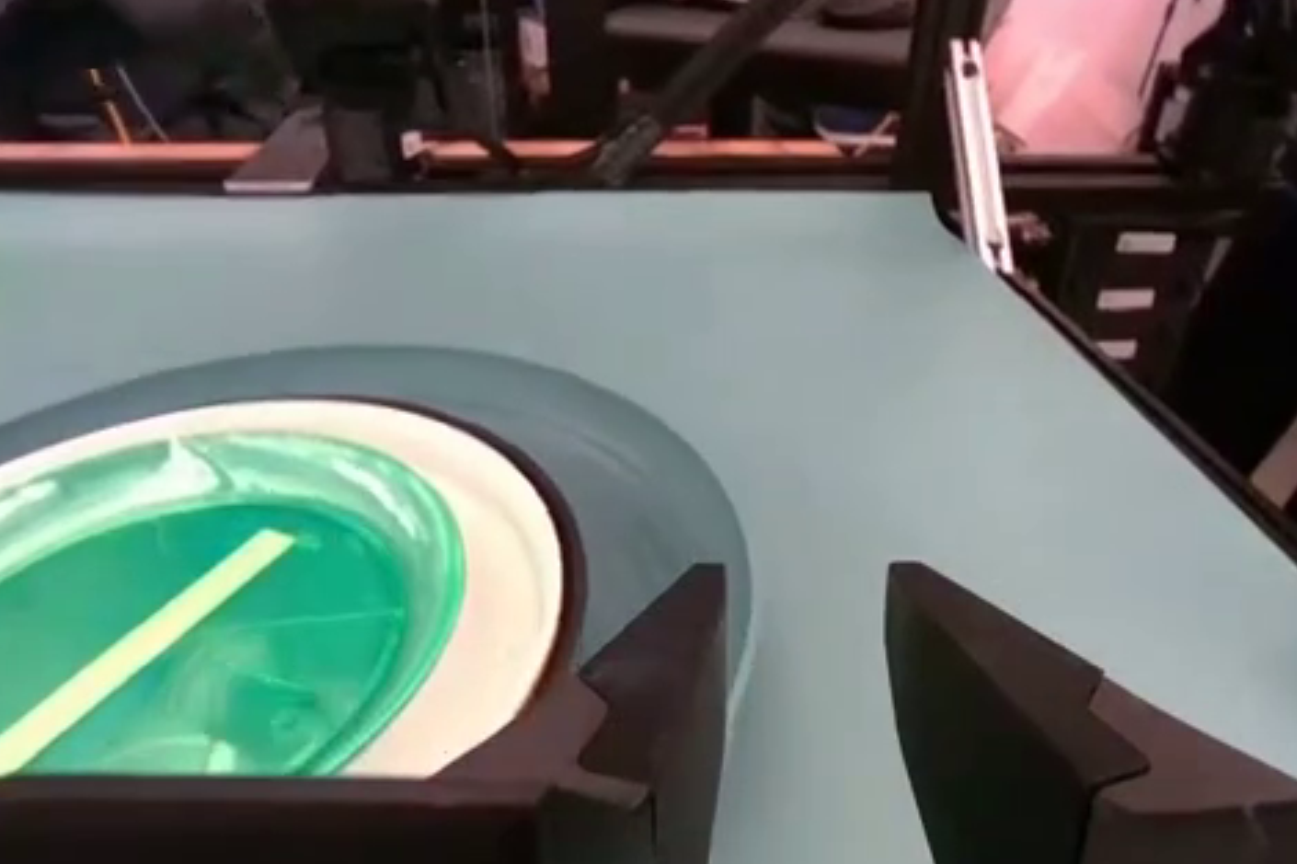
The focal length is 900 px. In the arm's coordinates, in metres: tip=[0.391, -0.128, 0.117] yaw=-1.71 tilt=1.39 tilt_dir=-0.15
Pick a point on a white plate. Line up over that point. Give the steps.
White plate: at (522, 558)
Spot straight below the gripper: below the picture
Gap right in the picture ≈ -0.059 m
Gap up in the picture ≈ 0.109 m
Picture right, in the arm's axes = (cos(yaw), sin(yaw)) = (cos(-1.71), sin(-1.71)) = (-0.139, -0.990)
Picture up, in the arm's axes = (-sin(yaw), cos(yaw)) = (0.990, -0.139)
Move = gap right × picture right + gap up × picture up = -0.059 × (-0.139, -0.990) + 0.109 × (0.990, -0.139) = (0.116, 0.043) m
New position = tip + move = (0.391, -0.128) + (0.116, 0.043) = (0.507, -0.085) m
Length of the move = √(0.116² + 0.043²) = 0.124 m
Already lined up (within 0.02 m)? 0.124 ≥ 0.02, so no
